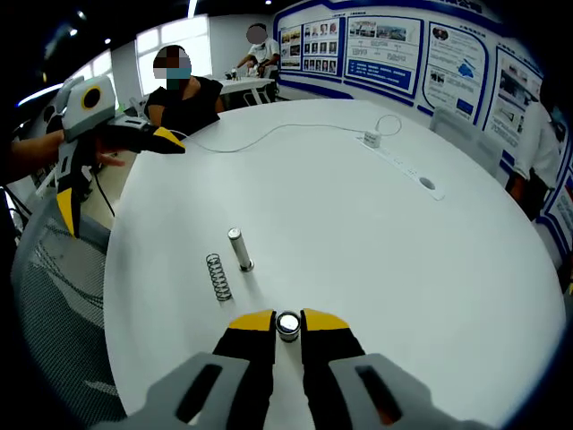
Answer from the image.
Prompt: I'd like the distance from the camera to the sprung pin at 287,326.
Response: ~10.7 cm.

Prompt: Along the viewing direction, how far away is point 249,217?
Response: ~24.5 cm.

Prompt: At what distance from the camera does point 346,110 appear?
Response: ~64.8 cm.

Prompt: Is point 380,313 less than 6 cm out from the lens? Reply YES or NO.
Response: NO.

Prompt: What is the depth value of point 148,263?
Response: ~19.0 cm.

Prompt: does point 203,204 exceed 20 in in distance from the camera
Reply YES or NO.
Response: NO.

